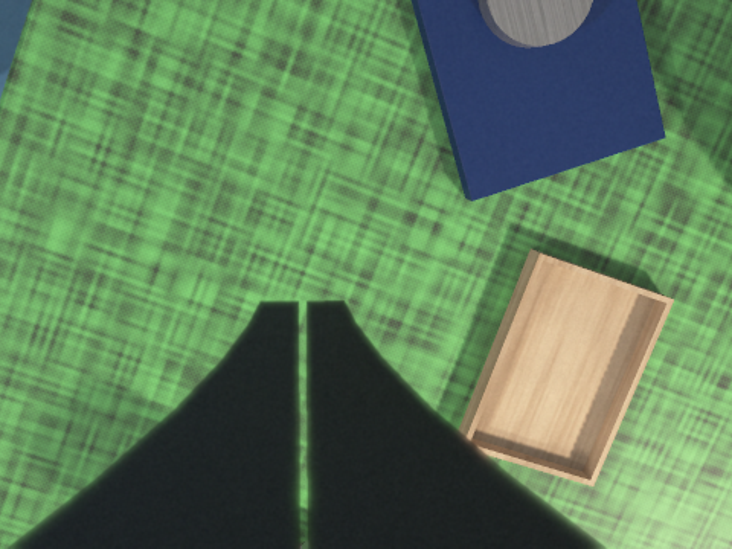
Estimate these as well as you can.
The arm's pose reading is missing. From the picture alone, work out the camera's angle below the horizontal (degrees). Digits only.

75

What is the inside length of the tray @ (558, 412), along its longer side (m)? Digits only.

0.077

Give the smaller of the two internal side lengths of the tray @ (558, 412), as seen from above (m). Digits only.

0.054

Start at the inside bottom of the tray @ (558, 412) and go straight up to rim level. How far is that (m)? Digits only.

0.008

